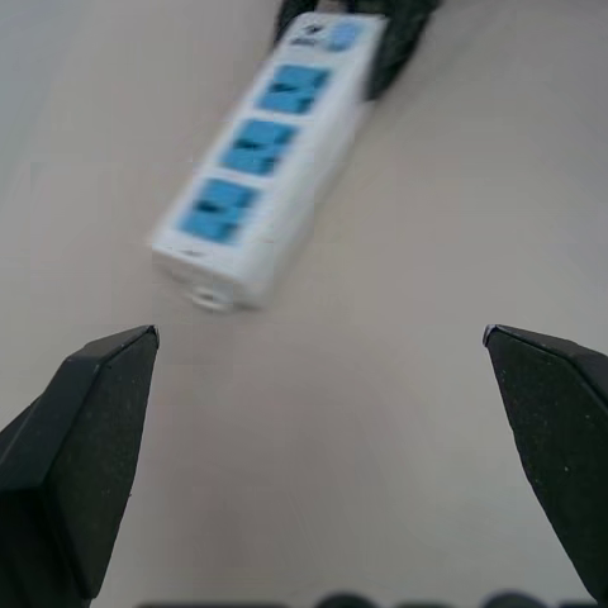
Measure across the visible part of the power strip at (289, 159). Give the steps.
Real size ≈ 6.0 cm
Edge pixels: (228, 120), (327, 184)
Size in the image = √((327 - 228)² + (184 - 120)²) = 118 px
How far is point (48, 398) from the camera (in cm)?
6.8
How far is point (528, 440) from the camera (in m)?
0.087
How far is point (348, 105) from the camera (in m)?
0.255
